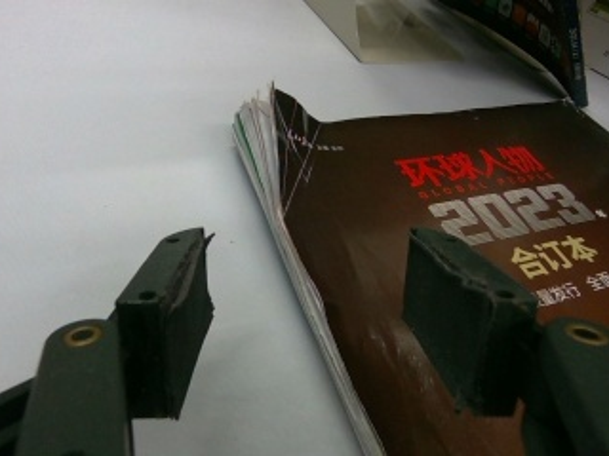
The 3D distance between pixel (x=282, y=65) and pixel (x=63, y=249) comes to 165 mm.
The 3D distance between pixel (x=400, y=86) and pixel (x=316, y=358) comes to 185 mm.
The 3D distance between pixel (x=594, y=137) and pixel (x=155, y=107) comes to 239 mm.
